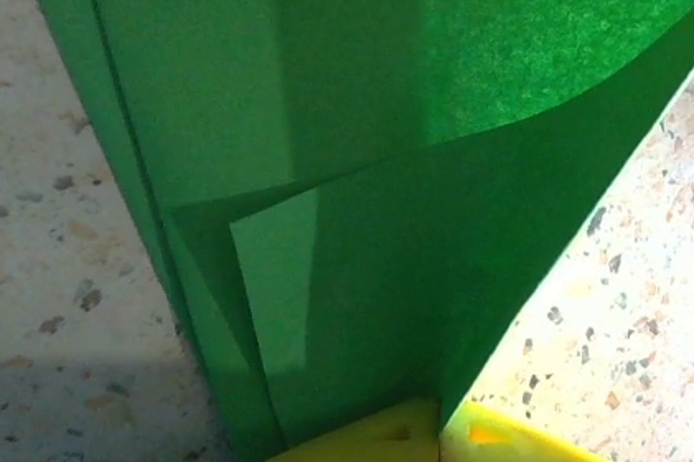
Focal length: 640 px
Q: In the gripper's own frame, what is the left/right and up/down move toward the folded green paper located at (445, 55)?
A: Right by 0.1 centimetres, up by 5.0 centimetres.
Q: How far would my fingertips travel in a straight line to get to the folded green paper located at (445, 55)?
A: 5.5 centimetres.
